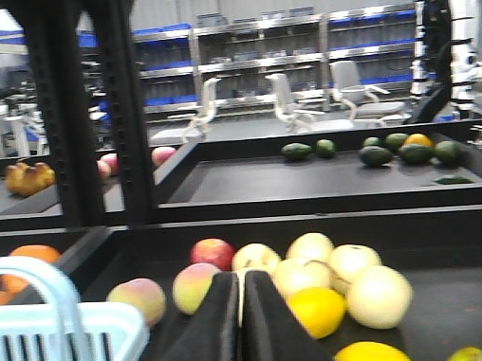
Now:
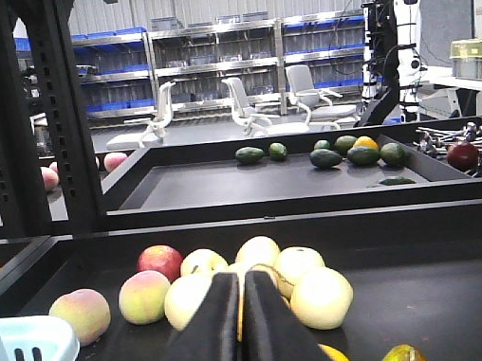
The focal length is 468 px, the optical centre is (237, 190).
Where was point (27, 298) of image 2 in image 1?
[86, 286]
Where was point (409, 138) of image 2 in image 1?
[463, 137]
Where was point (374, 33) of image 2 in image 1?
[427, 28]
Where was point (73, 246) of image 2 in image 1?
[127, 237]
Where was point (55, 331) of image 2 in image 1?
[124, 317]
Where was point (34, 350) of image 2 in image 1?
[103, 334]
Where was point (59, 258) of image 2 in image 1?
[114, 248]
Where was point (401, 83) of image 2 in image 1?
[455, 80]
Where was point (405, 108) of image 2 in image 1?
[458, 105]
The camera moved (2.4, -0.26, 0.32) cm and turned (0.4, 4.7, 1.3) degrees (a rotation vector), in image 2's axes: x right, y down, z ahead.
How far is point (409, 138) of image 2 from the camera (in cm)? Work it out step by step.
In image 1: (463, 137)
Lens distortion: small
Without the rotation = (463, 137) rotated by (-0.4, -4.7, -1.3) degrees = (416, 138)
Disparity in x = 416 − 409 = 7 px, too small to triangulate
Estimated depth ≈ 160.0 cm
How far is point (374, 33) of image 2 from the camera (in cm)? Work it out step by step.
In image 1: (427, 28)
Lens distortion: small
Without the rotation = (427, 28) rotated by (-0.4, -4.7, -1.3) degrees = (380, 33)
Disparity in x = 380 − 374 = 6 px, too small to triangulate
Estimated depth ≈ 245.0 cm
